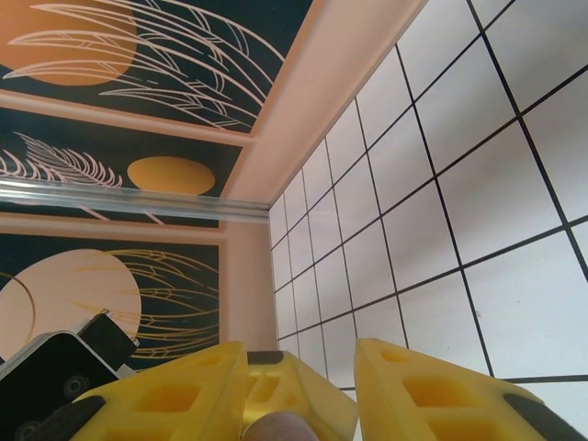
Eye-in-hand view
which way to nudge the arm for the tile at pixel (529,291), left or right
right

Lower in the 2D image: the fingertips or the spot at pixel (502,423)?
the spot at pixel (502,423)

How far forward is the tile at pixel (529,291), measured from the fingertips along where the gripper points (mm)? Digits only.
161

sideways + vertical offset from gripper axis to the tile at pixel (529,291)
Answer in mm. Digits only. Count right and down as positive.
182, 100

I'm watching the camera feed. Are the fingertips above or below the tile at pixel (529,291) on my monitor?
below

